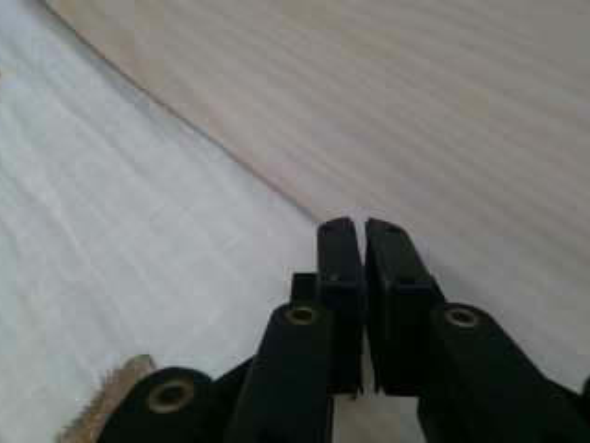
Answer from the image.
Range to pixel (437, 161) in cm? Leave out the unit.

14.4

Range to pixel (570, 37) in cm? Leave out the unit.

16.3

Range to pixel (308, 102) in cm? Leave out the unit.

16.1

Range to pixel (109, 264) in cm? Leave out the unit.

14.0

Range to pixel (63, 30) in cm? Leave out the unit.

19.1

